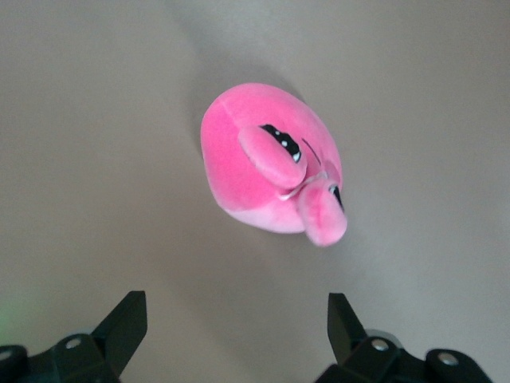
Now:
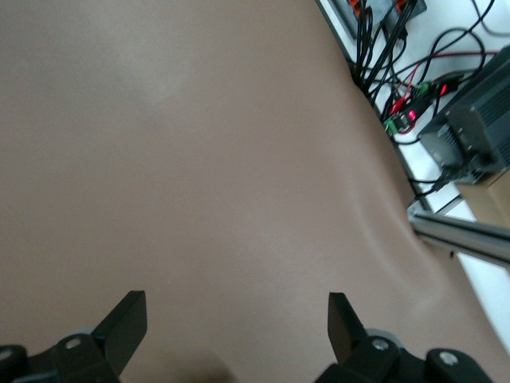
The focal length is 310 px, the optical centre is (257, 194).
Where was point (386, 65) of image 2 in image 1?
out of view
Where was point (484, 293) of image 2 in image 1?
out of view
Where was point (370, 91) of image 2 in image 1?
out of view
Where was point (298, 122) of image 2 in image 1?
[480, 190]
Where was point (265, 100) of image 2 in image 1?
[447, 165]
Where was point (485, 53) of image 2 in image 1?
out of view
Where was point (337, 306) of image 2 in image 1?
on the gripper
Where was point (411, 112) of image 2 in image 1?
out of view
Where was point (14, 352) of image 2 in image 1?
on the gripper
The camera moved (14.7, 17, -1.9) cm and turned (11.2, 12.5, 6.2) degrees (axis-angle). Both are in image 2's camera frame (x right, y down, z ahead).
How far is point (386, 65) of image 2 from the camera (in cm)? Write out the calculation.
Same point in image 1: out of view, so can't triangulate
Estimated depth ≈ 52.7 cm
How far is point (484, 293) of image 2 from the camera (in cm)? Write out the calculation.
Same point in image 1: out of view, so can't triangulate
Estimated depth ≈ 59.9 cm
